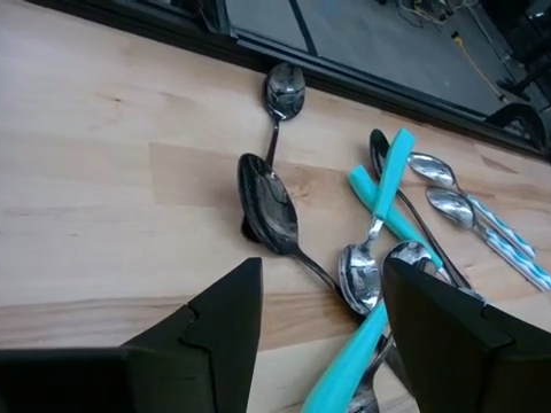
what is distance of the surface at (64, 149) to the camera
19.6 cm.
what is distance of the surface at (183, 150) to the camera
23.7 cm.
what is distance of the surface at (452, 43) to the camera
374.8 cm.
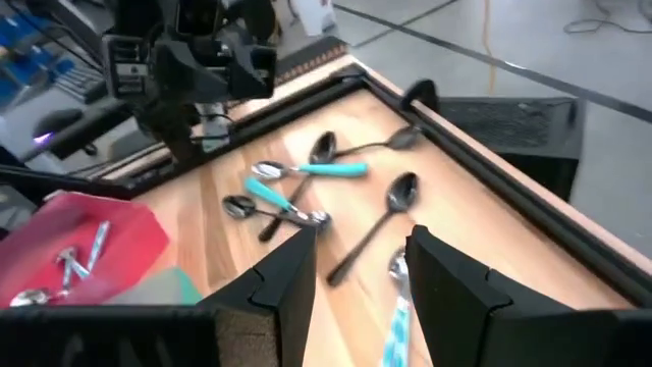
what is distance of the surface at (99, 28) to the camera
43.1 cm.
what is distance of the surface at (447, 195) to the camera
40.1 cm.
what is distance of the surface at (193, 202) to the camera
55.2 cm.
